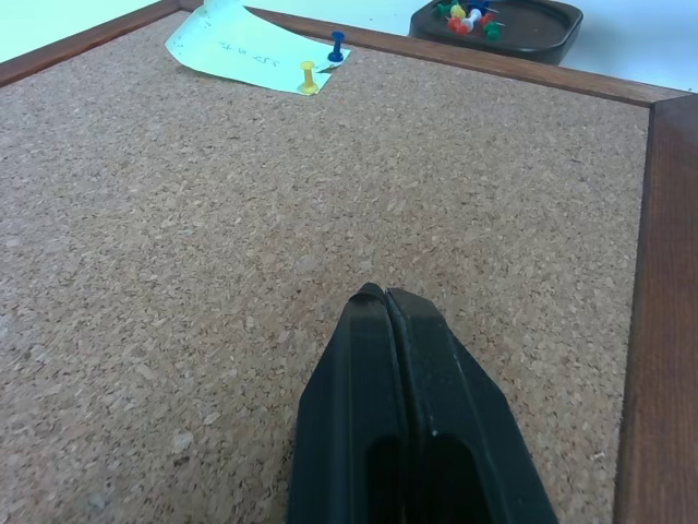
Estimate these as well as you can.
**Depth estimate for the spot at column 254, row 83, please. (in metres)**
Approximately 0.190 m.

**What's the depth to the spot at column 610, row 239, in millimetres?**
Approximately 126 mm.

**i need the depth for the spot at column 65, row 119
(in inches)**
Approximately 6.7 in.

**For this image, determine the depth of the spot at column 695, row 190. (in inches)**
Approximately 5.5 in.

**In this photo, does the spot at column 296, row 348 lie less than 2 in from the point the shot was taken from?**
No.

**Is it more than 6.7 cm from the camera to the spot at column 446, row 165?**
Yes.

